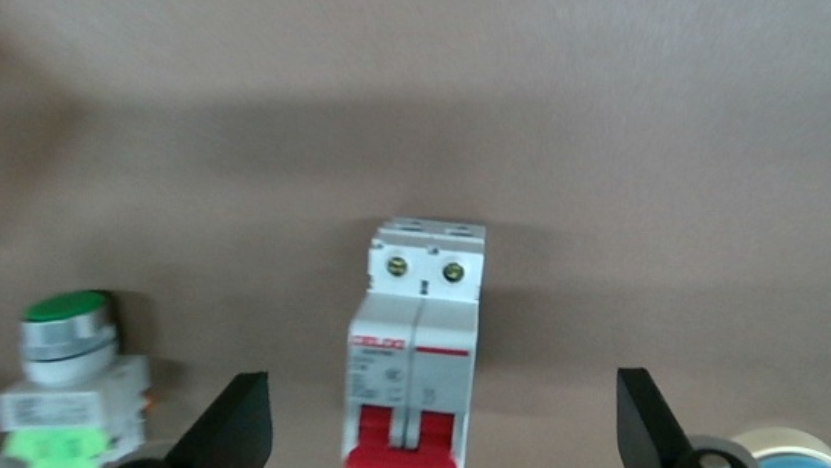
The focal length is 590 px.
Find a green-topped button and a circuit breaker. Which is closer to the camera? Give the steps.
Green-topped button: pixel (64, 387), depth ≈ 21.3 cm
Circuit breaker: pixel (415, 348), depth ≈ 16.9 cm
Depths: 16.9 < 21.3
Closer to the camera: circuit breaker
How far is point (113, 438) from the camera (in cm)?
21.9
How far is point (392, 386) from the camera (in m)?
0.17
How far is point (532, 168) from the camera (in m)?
0.22
